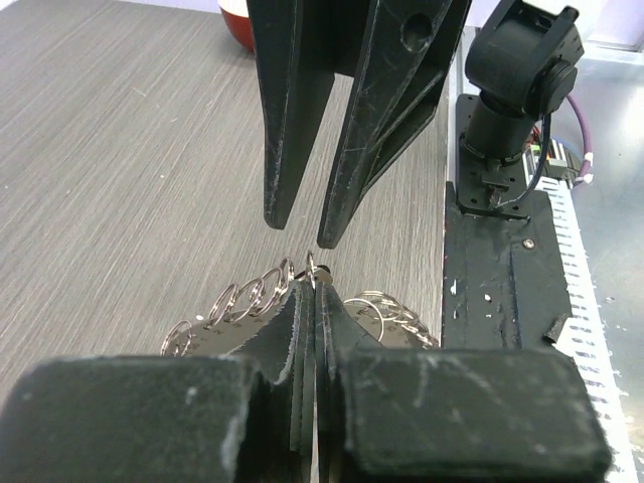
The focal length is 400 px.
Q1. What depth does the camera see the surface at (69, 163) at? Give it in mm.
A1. 413 mm

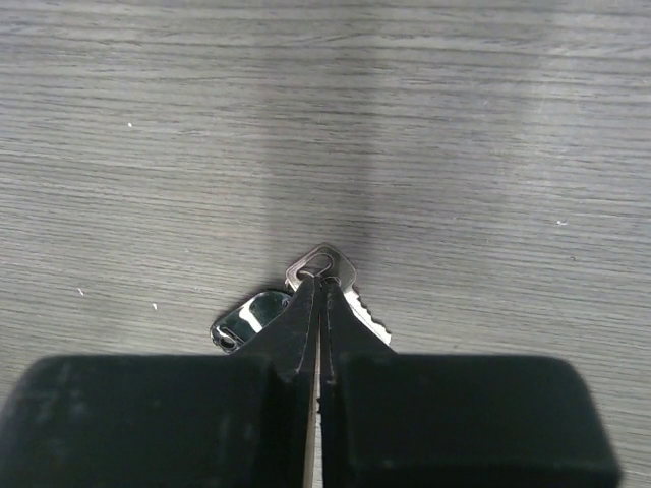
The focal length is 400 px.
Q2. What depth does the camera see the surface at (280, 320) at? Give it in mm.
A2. 102 mm

